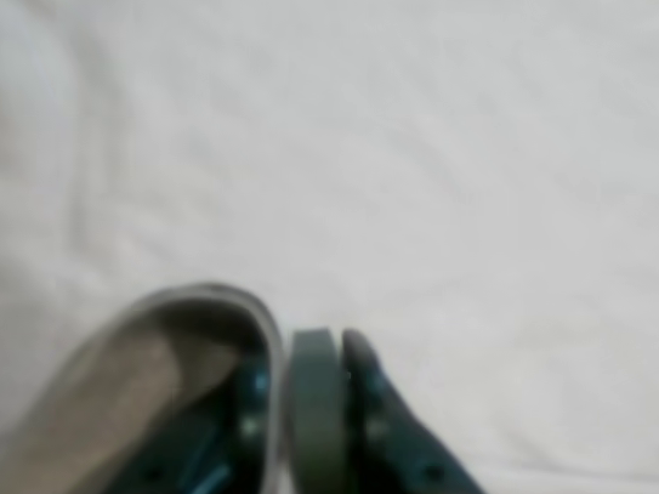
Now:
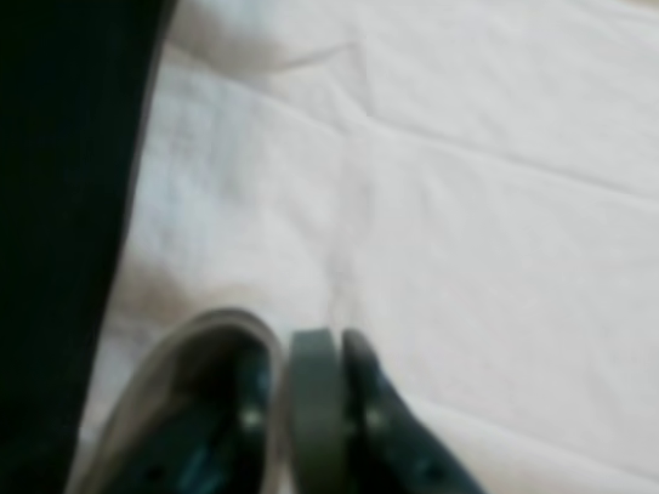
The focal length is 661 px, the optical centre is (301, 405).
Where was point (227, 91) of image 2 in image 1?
out of view
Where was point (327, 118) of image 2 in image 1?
out of view
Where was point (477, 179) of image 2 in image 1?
out of view
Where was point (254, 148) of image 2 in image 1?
out of view
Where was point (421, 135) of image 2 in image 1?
out of view
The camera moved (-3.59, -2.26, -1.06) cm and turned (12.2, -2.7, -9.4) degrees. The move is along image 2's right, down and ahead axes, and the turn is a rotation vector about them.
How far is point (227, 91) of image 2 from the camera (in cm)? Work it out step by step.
In image 1: out of view, so can't triangulate
Depth by eye ≈ 21.6 cm
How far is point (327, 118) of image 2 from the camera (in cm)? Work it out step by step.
In image 1: out of view, so can't triangulate
Depth by eye ≈ 22.4 cm
